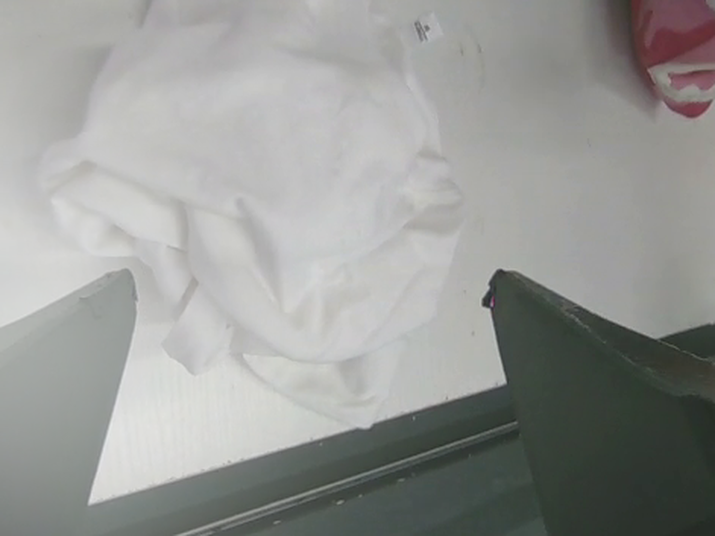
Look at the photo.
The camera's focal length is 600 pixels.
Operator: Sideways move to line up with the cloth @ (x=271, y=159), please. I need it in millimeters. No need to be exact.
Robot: left 17 millimeters
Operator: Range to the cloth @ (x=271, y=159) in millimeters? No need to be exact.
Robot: 225 millimeters
